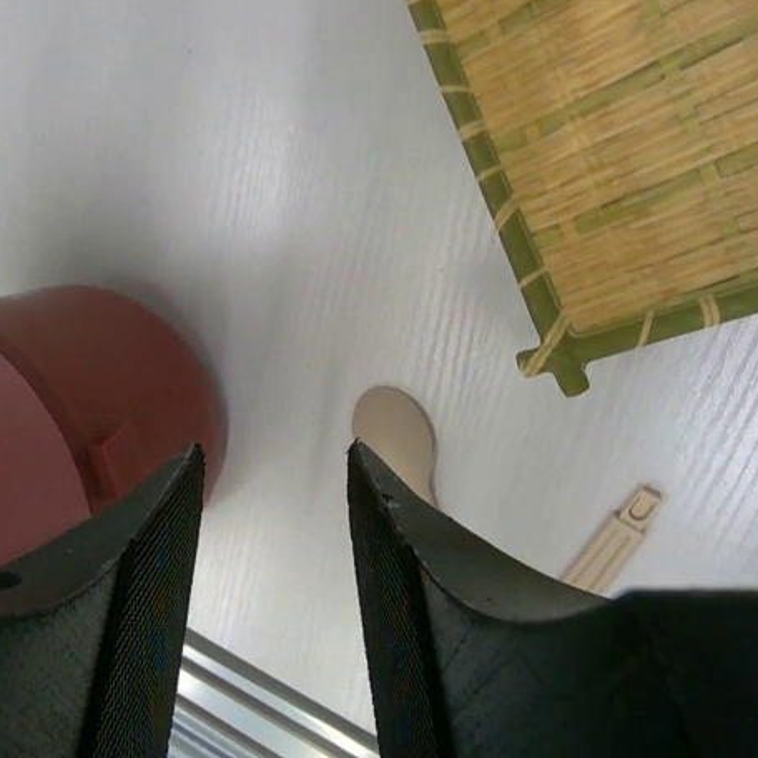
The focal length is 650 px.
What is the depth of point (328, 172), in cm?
25.7
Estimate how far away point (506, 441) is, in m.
0.25
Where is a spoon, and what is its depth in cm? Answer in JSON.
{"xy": [399, 434], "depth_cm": 27.2}
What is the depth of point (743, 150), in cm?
19.0
